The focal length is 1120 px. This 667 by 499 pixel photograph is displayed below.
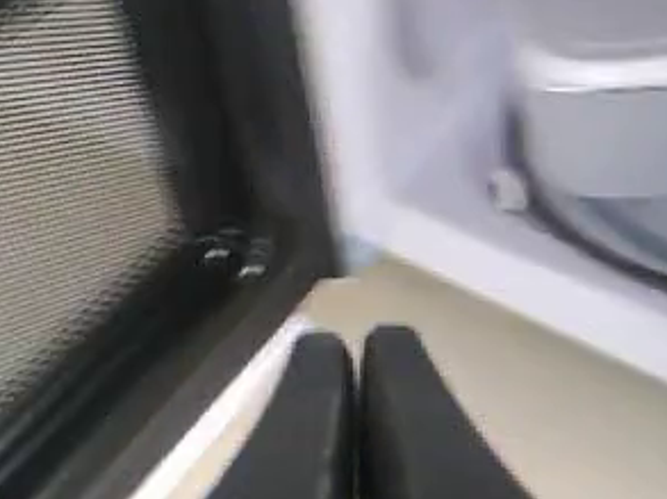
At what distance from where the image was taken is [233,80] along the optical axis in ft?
1.211

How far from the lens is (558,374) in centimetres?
42.3

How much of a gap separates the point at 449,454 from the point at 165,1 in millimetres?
290

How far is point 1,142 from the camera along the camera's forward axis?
0.337 m

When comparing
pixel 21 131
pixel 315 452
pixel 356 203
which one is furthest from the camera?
pixel 356 203

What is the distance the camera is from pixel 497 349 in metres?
0.434

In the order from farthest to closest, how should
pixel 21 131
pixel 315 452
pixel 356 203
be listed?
pixel 356 203, pixel 21 131, pixel 315 452

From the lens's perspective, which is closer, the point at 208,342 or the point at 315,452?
the point at 315,452

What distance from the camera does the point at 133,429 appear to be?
395mm

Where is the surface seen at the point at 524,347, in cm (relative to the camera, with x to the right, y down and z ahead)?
(7.3, 3.7, 43.3)

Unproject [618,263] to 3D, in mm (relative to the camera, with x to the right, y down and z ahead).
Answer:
(97, 5, 386)

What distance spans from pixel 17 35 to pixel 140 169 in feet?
0.247

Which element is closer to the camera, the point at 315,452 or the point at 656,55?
the point at 315,452

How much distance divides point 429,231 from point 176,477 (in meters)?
0.125

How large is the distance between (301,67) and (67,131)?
0.083 m

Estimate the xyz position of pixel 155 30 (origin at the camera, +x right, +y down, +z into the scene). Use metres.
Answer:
(-0.058, -0.071, 0.361)

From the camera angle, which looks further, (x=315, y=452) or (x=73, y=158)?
(x=73, y=158)

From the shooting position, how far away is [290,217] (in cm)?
42.4

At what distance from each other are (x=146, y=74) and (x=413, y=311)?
15.0 centimetres

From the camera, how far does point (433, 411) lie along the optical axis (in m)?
0.098

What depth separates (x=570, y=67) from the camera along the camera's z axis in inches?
14.28

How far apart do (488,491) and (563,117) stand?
0.300m

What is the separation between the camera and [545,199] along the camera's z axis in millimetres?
410
